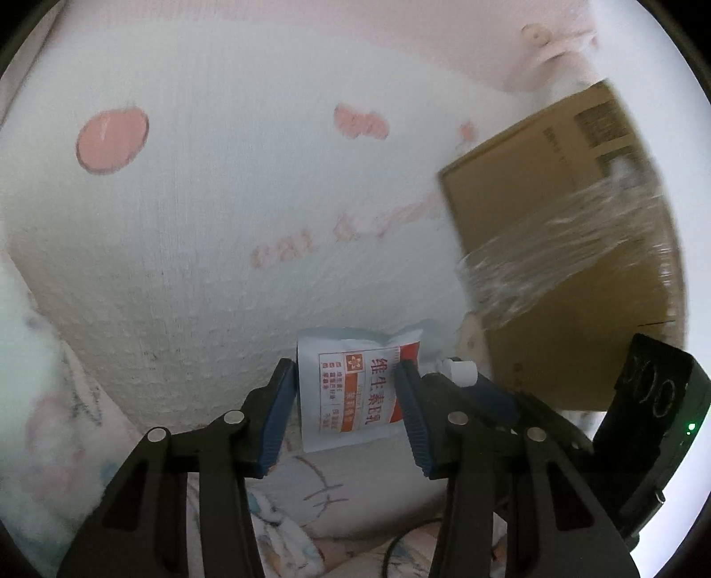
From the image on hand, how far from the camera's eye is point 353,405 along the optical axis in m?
0.127

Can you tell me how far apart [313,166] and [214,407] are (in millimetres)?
158

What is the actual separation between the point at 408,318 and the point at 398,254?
45 millimetres

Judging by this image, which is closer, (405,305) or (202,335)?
(202,335)

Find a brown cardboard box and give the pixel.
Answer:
(556, 222)

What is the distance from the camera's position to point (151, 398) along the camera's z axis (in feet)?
0.343

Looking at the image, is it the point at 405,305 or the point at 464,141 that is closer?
the point at 405,305

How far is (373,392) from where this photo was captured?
0.128 meters

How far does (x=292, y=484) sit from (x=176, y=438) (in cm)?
10.0

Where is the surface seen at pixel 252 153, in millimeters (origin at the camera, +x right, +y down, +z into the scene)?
(-62, -90, 146)

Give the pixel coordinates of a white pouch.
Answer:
(356, 391)

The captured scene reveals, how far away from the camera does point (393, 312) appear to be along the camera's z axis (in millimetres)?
183

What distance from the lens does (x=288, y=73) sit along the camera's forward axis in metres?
0.164

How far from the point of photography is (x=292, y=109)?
163mm

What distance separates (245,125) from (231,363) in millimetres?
149

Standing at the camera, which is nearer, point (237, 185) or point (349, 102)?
point (237, 185)

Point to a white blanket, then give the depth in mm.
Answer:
(200,245), 127 mm

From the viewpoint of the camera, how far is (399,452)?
176 millimetres

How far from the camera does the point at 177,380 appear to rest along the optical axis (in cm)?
11.3

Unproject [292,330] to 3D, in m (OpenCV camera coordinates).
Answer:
(-0.032, 0.018, 0.147)
